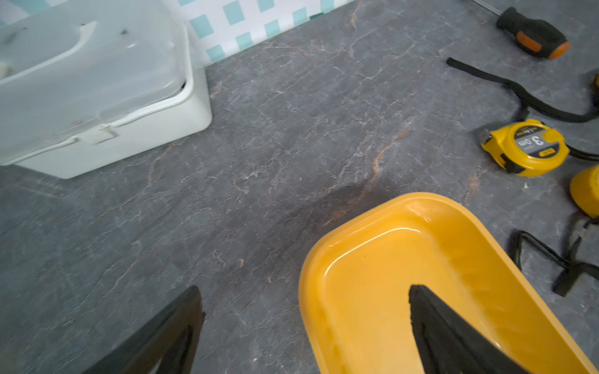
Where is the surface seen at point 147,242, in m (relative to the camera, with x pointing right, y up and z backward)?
(-0.202, -0.076, -0.273)

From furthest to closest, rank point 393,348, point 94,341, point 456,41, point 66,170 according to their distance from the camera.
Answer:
point 456,41
point 66,170
point 94,341
point 393,348

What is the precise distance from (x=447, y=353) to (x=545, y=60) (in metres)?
0.44

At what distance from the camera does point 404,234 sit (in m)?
0.23

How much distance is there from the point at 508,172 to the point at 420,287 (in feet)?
0.80

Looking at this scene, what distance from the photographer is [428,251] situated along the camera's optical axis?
224 millimetres

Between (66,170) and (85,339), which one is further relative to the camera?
(66,170)

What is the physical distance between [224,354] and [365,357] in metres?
0.14

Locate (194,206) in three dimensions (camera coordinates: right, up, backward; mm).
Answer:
(-147, -32, -284)

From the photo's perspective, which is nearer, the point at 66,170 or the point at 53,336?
the point at 53,336

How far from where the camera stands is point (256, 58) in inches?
14.68

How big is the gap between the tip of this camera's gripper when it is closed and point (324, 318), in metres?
0.14

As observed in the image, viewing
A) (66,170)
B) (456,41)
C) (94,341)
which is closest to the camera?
(94,341)

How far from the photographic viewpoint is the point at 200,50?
0.39m

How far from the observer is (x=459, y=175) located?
0.26 m

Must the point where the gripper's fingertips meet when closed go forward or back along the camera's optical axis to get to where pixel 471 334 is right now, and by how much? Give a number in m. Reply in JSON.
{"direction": "back", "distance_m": 0.034}

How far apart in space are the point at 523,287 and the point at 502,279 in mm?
14

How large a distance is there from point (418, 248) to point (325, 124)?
19.0cm

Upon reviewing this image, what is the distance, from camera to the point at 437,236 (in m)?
0.22

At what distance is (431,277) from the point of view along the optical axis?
0.704 ft

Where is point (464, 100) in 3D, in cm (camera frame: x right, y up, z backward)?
(22.6, 10.5, -29.2)

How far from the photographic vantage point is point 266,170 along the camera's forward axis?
29.0 centimetres

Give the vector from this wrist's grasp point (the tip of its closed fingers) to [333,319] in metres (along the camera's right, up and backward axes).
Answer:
(0.032, -0.082, -0.118)

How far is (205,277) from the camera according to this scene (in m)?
0.25

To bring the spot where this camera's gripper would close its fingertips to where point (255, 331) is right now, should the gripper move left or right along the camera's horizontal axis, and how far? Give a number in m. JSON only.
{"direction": "left", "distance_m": 0.050}

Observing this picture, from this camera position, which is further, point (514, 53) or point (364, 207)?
point (514, 53)

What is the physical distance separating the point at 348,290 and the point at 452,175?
0.594 feet
